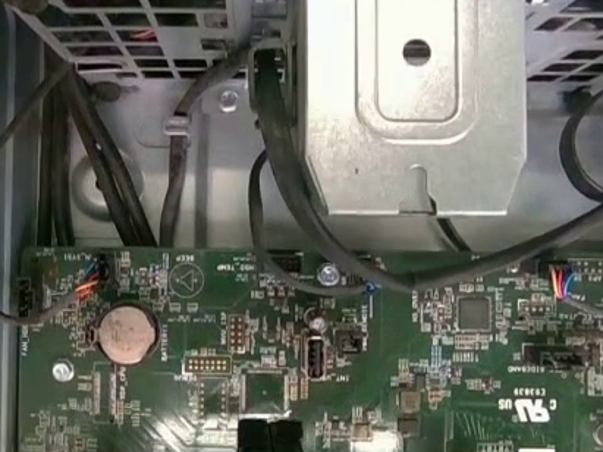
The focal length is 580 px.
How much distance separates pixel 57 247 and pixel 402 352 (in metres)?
0.129

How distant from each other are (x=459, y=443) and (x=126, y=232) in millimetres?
142

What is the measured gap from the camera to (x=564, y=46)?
18.4cm

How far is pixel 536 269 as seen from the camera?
21.2cm

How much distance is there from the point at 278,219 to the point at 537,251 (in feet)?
0.297

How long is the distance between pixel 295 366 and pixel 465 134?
0.364 feet

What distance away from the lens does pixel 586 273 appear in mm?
219

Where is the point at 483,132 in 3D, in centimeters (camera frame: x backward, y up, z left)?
(-13.1, 2.0, -3.9)

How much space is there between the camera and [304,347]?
199 mm

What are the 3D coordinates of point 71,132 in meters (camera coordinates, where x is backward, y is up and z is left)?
(-0.218, 0.036, 0.089)

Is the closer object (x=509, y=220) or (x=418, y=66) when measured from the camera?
(x=418, y=66)

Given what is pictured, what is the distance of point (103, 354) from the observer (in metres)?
0.201

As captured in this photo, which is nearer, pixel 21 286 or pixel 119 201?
pixel 21 286

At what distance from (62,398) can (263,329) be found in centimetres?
7.6

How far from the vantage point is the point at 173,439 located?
8.02 inches

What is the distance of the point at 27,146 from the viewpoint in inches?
8.12

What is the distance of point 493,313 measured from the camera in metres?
0.215

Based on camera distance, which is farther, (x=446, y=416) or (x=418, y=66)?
(x=446, y=416)

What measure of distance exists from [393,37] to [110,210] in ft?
0.423

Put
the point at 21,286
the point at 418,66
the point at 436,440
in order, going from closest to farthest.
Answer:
the point at 418,66
the point at 21,286
the point at 436,440

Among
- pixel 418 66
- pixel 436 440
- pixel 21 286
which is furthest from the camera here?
pixel 436 440

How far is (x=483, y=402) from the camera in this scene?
0.214 meters

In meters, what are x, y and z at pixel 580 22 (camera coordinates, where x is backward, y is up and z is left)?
(-0.166, 0.055, -0.075)
